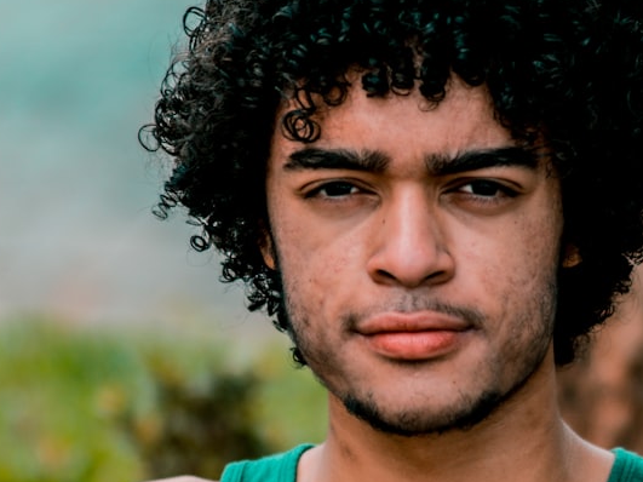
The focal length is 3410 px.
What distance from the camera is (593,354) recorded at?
354 inches

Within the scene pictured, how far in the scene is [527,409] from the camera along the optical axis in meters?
5.28

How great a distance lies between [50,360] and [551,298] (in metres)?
8.14

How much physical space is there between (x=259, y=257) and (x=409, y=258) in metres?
1.13

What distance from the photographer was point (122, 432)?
10.2 m

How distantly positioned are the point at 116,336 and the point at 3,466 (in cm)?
342

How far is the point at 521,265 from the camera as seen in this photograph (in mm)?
5086

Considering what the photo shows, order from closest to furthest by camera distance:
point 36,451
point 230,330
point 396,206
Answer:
point 396,206 → point 36,451 → point 230,330

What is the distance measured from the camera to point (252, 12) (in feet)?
18.0

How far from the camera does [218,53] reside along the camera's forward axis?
5.59 metres

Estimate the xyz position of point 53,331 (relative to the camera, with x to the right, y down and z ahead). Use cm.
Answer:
(-109, 37, 1387)

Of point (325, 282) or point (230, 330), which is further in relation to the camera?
point (230, 330)

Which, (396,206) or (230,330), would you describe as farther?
(230,330)

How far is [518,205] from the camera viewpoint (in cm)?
515

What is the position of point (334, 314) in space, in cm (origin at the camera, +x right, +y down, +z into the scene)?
(2, 11, 512)

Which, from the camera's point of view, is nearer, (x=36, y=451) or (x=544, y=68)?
(x=544, y=68)

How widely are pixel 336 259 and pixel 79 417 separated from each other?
23.1 ft

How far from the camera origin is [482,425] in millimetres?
5230

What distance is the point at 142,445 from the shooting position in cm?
984

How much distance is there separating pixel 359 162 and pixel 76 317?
10.4m

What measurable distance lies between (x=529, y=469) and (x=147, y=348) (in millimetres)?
8368

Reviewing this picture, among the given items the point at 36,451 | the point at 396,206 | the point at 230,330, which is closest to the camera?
the point at 396,206

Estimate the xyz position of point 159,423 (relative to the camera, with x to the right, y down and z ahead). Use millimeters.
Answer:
(-471, 529, 9897)
